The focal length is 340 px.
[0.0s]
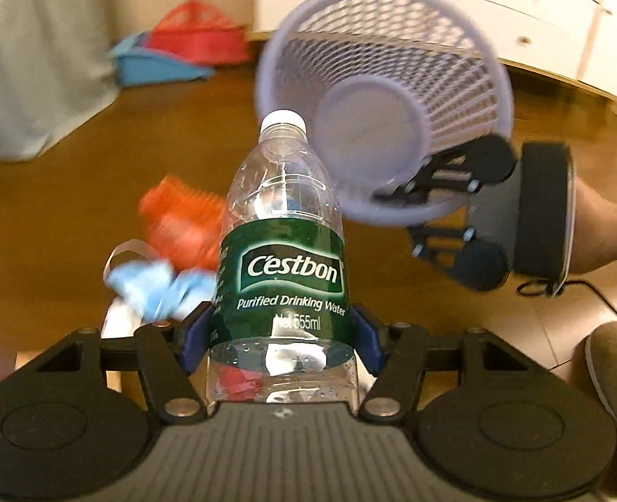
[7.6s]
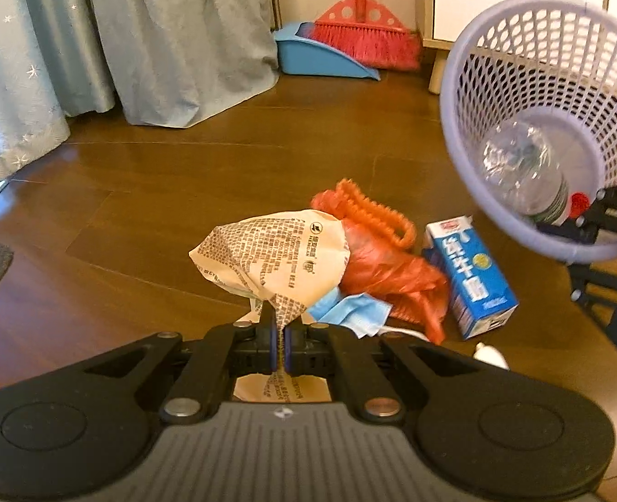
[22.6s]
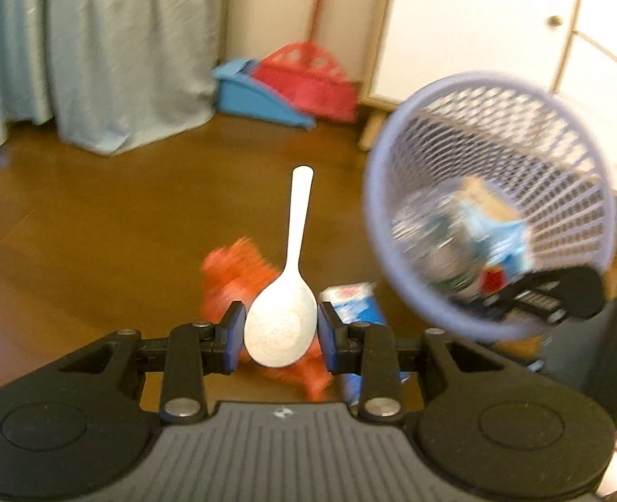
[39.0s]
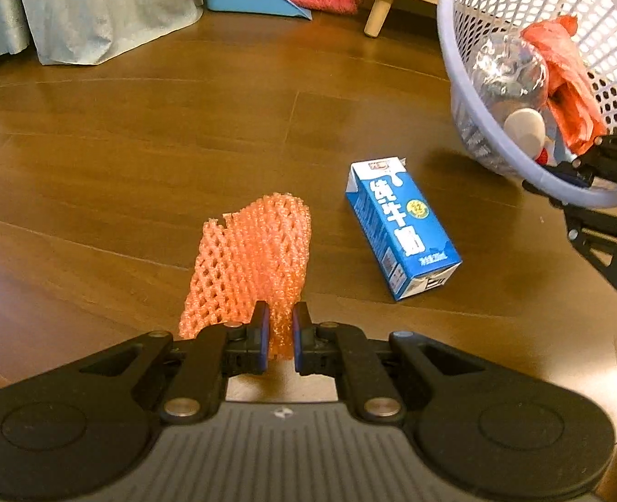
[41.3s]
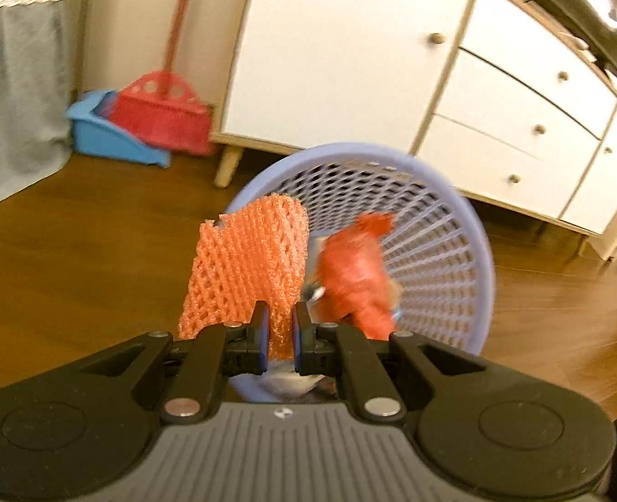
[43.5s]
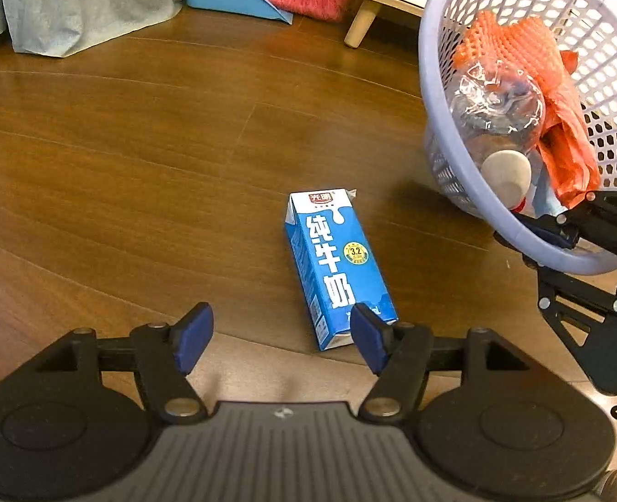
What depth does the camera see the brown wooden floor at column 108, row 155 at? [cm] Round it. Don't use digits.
Thirty centimetres.
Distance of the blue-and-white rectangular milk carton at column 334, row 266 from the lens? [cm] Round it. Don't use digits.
Twenty-three centimetres.
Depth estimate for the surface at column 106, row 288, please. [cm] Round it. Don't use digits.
Twenty-three centimetres.
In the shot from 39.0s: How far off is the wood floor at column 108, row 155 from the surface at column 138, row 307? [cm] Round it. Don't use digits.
Twenty centimetres.
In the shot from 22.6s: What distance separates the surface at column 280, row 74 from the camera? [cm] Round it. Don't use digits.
Seventy-six centimetres.
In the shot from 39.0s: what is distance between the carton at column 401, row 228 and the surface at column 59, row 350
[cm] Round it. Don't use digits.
Twenty-nine centimetres.
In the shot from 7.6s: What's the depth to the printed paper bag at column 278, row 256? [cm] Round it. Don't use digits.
Thirteen centimetres.
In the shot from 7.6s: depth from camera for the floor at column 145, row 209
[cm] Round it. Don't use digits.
Forty-five centimetres.
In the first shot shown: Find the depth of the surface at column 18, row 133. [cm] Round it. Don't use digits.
Forty-five centimetres.
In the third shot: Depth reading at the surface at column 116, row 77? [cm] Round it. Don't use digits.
Forty-eight centimetres.
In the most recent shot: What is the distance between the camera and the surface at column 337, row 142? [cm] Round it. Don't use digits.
Thirty-seven centimetres.
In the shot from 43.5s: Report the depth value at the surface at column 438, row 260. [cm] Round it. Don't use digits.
Thirty-one centimetres.
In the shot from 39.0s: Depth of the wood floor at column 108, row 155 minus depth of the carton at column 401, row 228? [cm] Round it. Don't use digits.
Seven centimetres.
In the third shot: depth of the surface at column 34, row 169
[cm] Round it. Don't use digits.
Forty-nine centimetres.
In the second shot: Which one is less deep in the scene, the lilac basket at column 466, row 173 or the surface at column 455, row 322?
The lilac basket at column 466, row 173.
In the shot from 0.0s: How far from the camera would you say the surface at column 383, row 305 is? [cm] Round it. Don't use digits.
Thirty-five centimetres.
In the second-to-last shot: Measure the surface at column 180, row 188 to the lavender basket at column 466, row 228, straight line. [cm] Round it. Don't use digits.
Fifty-five centimetres.
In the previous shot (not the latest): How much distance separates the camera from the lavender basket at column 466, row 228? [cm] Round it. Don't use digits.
Twenty-seven centimetres.
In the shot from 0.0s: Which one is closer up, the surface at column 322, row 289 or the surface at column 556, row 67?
The surface at column 322, row 289.
